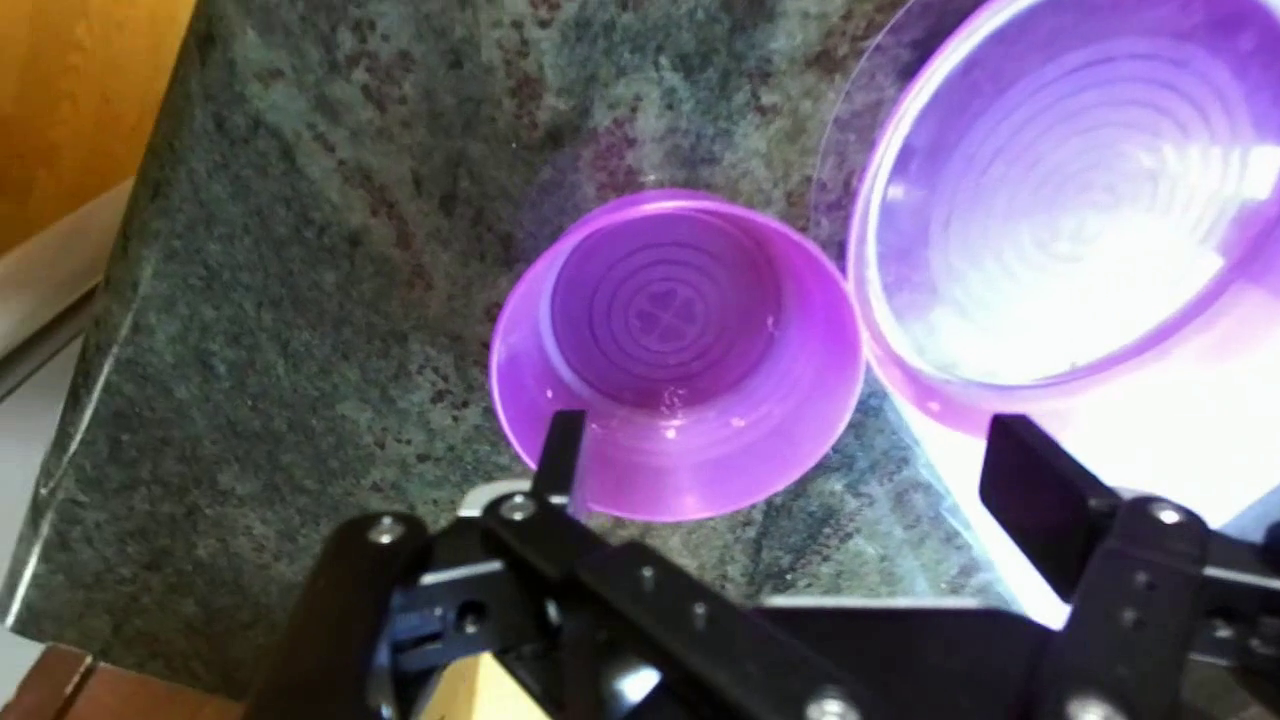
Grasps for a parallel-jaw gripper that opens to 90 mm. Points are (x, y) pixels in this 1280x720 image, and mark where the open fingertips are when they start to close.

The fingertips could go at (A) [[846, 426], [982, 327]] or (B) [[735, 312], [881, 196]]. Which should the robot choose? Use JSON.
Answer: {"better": "B", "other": "misses"}

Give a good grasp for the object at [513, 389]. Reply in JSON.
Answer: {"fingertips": [[743, 307], [879, 213]]}

